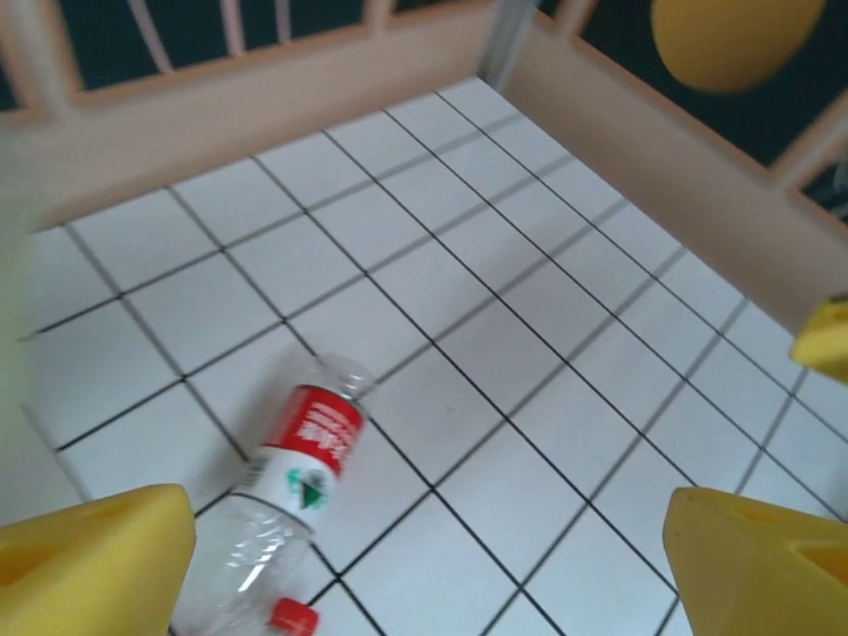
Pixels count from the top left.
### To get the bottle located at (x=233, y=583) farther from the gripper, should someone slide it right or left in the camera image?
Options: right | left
left

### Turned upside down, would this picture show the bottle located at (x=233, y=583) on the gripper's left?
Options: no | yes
no

